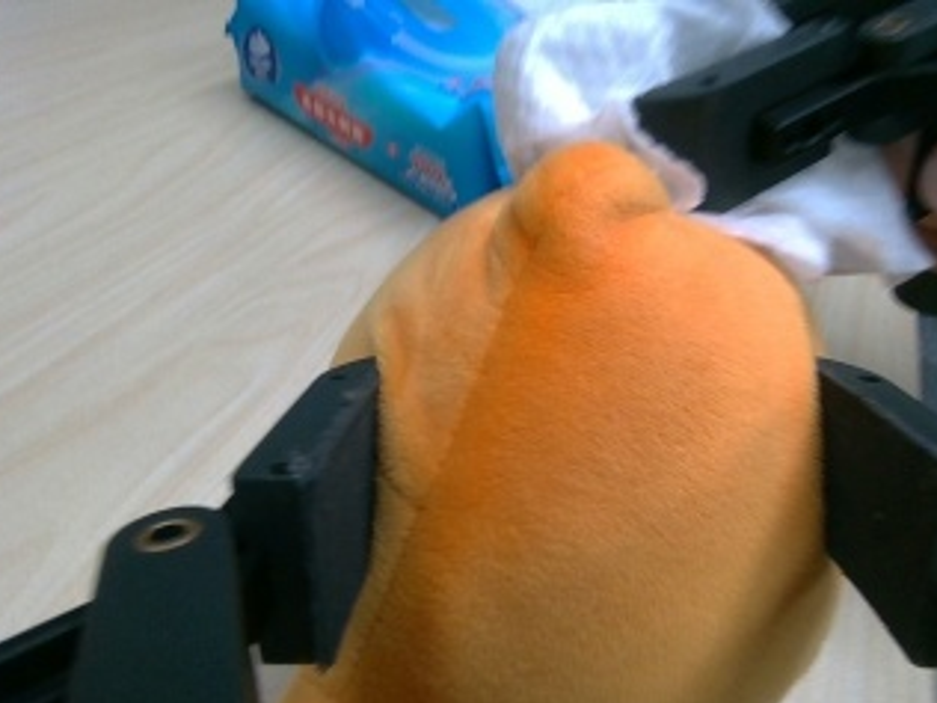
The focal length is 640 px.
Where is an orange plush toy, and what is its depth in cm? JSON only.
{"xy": [600, 579], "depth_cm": 7.4}
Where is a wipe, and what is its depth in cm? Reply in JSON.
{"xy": [591, 51], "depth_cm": 11.2}
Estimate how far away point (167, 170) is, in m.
0.30
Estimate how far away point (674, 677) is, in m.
0.07
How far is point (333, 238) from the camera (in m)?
0.28
